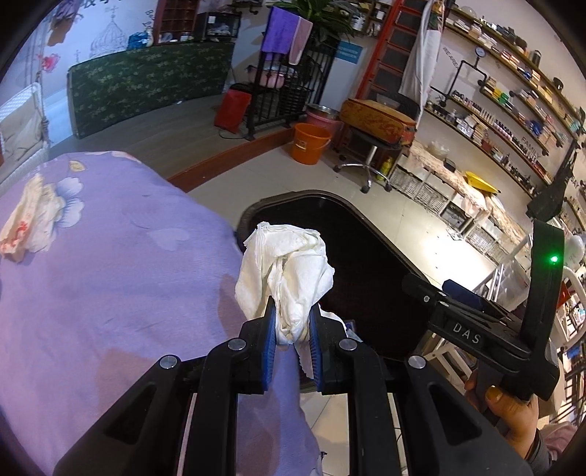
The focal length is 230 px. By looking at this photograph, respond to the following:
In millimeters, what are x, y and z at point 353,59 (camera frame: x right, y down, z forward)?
(547, -1747, 1506)

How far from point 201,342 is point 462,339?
0.18 metres

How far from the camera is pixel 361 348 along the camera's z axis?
75 mm

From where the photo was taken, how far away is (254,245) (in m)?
0.12

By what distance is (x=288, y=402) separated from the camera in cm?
15.0

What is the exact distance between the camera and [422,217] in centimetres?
160.5

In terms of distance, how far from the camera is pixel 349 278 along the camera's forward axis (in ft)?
1.35

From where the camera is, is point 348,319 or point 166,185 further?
point 348,319

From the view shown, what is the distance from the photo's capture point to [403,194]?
1759 mm

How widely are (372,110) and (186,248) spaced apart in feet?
4.96

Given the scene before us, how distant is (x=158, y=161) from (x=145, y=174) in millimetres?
1107

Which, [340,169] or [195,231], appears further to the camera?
[340,169]

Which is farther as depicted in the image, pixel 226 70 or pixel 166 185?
pixel 226 70

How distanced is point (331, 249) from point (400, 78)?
1805 millimetres

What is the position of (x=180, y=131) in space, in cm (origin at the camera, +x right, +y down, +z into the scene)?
(-86.1, -86.4, 136.8)

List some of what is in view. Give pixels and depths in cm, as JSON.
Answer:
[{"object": "purple floral sheet", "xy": [109, 275], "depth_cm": 15.1}]

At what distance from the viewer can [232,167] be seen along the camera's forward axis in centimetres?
141.4

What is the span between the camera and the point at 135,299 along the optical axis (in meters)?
0.14
